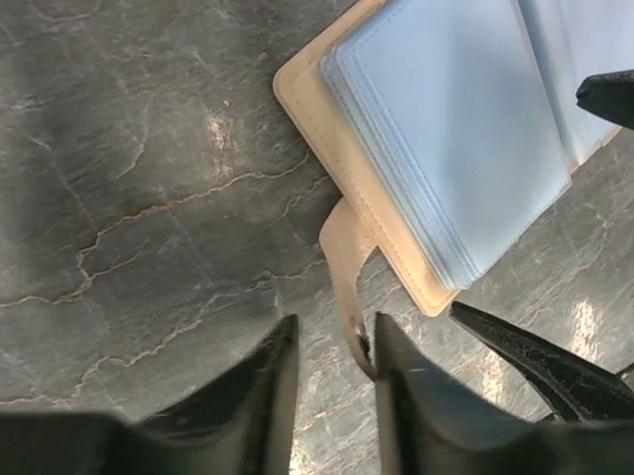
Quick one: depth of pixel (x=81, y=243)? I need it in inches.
Around 4.8 inches

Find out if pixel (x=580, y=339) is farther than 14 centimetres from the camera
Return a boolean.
True

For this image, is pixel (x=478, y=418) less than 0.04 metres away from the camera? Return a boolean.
False

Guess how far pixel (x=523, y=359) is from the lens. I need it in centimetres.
Around 13.1 centimetres

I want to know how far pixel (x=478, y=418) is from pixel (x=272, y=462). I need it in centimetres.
Around 3.9 centimetres

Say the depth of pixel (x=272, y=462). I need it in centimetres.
Around 9.0 centimetres

